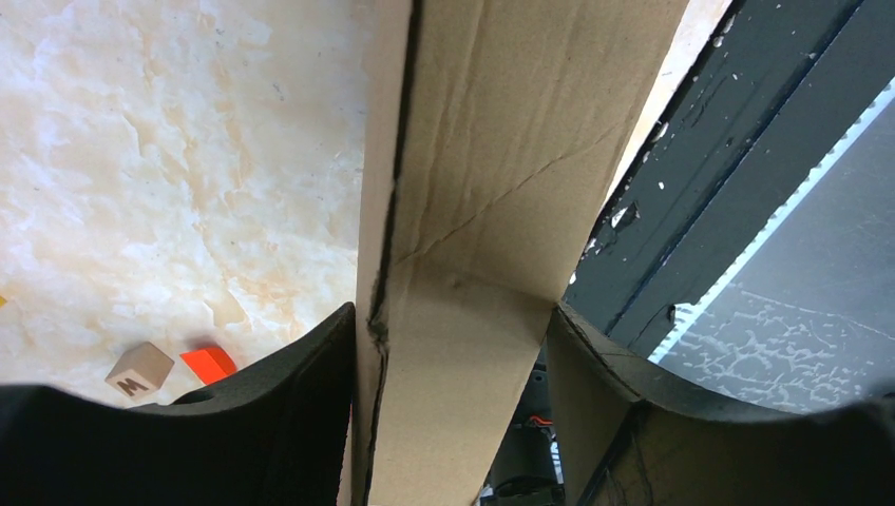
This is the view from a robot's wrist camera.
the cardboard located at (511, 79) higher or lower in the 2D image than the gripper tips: Higher.
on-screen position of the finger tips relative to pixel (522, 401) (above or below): Above.
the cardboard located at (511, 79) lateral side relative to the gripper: Right.
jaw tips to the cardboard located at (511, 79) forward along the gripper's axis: 0.3 inches.
